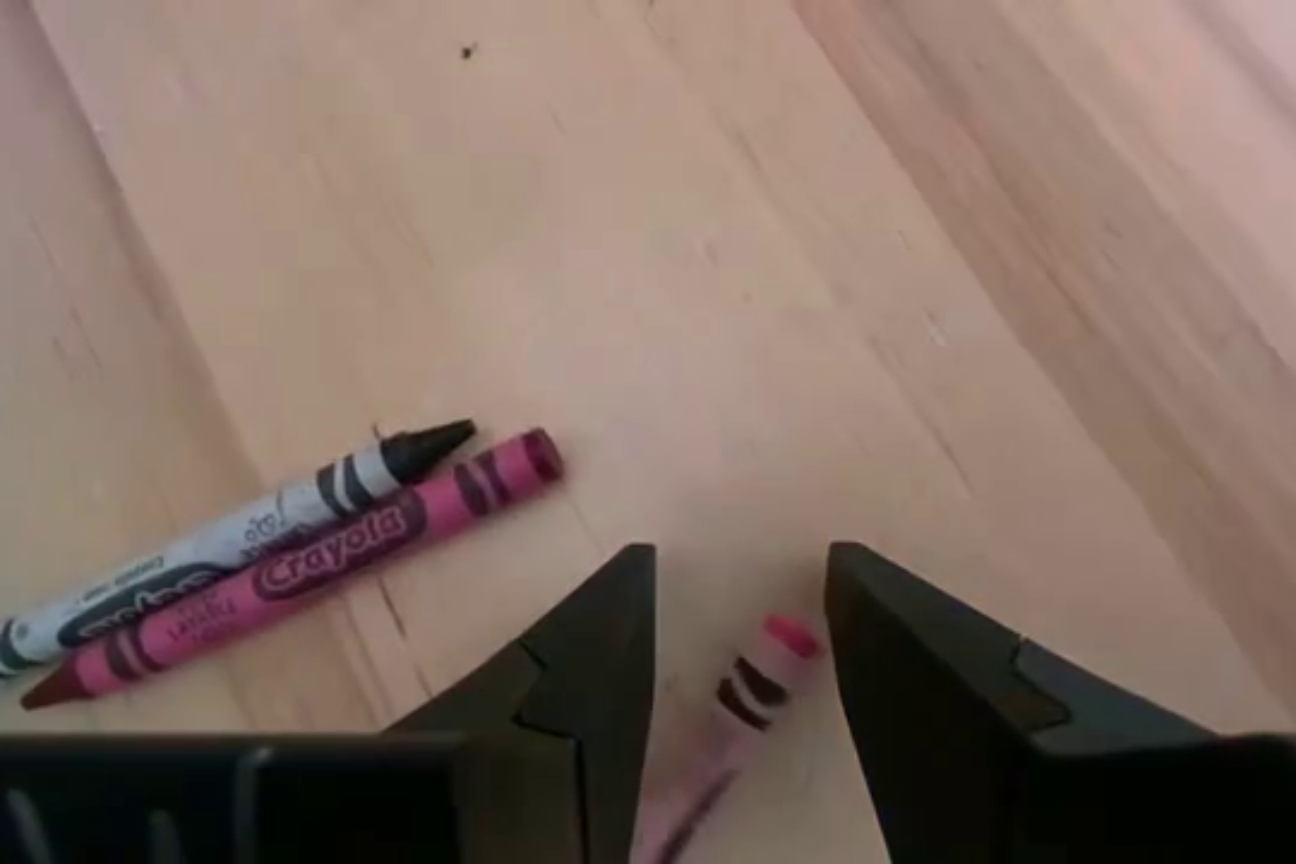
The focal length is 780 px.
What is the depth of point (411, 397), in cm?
12.3
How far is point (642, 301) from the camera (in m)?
0.120
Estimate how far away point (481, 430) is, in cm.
12.0
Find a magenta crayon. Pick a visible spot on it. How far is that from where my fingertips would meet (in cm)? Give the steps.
Where the fingertips would meet: pixel (750, 569), depth ≈ 10.9 cm
Magenta crayon: pixel (418, 517), depth ≈ 11.3 cm
Ahead = object depth - fingertip depth = 11.3 - 10.9 = 0.4 cm
Right of the fingertips ≈ -4.8 cm
Down from the fingertips ≈ -0.7 cm
Distance = sqrt(ahead^2 + right^2 + down^2) = sqrt(0.4^2 + (-4.8)^2 + (-0.7)^2) = 4.9 cm
